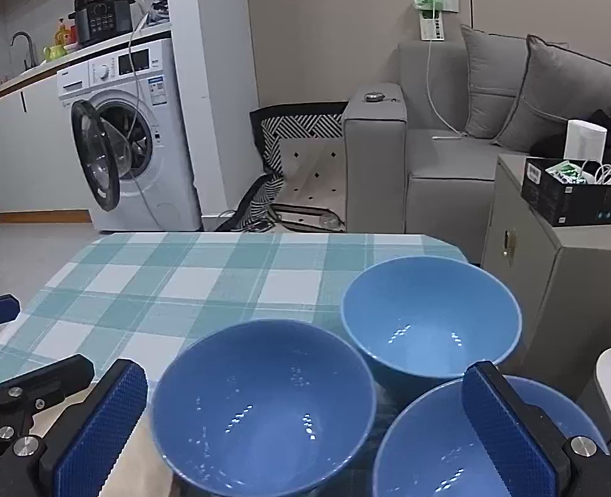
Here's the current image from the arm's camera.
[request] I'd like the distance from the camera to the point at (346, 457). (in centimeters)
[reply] 21.7 cm
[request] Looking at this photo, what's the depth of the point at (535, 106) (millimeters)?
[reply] 1073 mm
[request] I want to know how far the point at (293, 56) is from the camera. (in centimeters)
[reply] 168.8 cm
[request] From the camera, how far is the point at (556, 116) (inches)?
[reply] 41.1 in
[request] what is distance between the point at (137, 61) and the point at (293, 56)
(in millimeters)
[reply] 757 mm
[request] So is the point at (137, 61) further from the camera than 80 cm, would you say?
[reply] Yes
